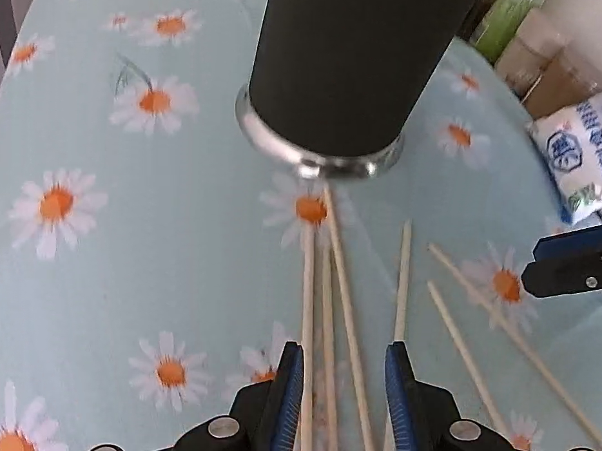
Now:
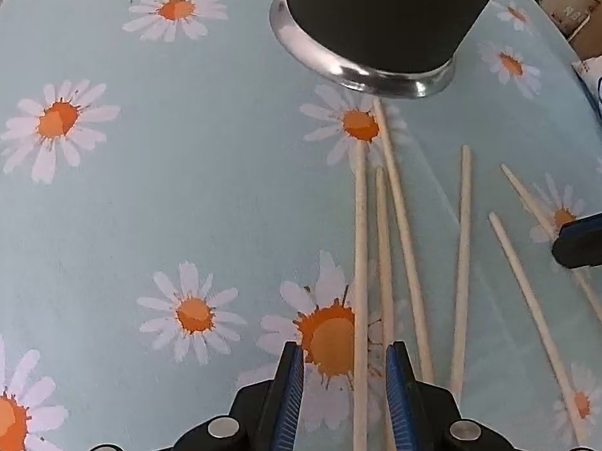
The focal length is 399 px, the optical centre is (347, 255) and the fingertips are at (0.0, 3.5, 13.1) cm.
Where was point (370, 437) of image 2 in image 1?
out of view
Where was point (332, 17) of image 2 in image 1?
[287, 109]
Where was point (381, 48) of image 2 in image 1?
[329, 137]
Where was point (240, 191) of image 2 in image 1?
[207, 271]
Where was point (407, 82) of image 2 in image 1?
[355, 165]
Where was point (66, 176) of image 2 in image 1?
[65, 254]
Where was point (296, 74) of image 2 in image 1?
[256, 164]
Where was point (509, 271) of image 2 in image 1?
[445, 333]
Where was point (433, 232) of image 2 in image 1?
[372, 302]
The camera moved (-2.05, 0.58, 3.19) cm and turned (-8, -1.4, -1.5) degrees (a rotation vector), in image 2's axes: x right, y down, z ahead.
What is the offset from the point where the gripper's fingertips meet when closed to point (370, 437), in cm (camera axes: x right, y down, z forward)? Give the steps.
Same point in image 1: out of view, so can't triangulate
Estimated depth ≈ 13.7 cm
Right of the camera ≈ 0.9 cm
Down from the camera ≈ 6.7 cm
From the fingertips = (right, down, depth) - fingertips = (0.9, 6.7, 13.7) - (0.0, 3.5, 13.1) = (0.9, 3.2, 0.6) cm
Between the fingers? no
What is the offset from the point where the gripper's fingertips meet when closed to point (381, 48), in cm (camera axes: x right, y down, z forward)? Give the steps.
Same point in image 1: (329, 137)
Lens distortion: too large to triangulate
Estimated depth ≈ 18.0 cm
Right of the camera ≈ 1.7 cm
Down from the camera ≈ -10.4 cm
From the fingertips = (right, down, depth) - fingertips = (1.7, -10.4, 18.0) - (0.0, 3.5, 13.1) = (1.7, -13.9, 4.9) cm
Between the fingers? no
